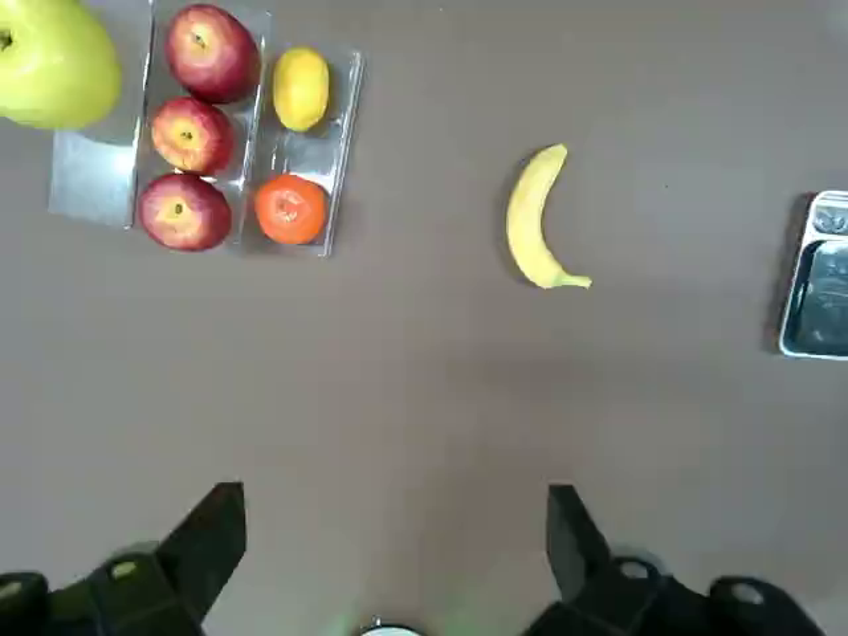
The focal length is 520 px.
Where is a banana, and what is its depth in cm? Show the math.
Position in the image: (538, 219)
Edge pixels: (530, 160), (554, 286)
Size in the image = sqrt((554 - 530)^2 + (286 - 160)^2) = 128 px
Physical size ≈ 15.2 cm
Depth = focal length * physical size / size in the image = 520 * 15.2 / 128 = 61.8 cm
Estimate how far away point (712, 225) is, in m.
0.630
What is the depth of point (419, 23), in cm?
58.2
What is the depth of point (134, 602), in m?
0.085
